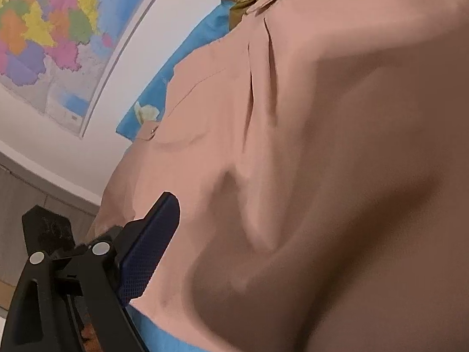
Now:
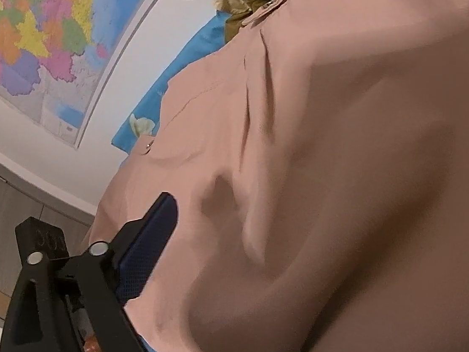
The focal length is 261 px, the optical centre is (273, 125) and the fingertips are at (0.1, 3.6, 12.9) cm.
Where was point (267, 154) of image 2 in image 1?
[268, 132]
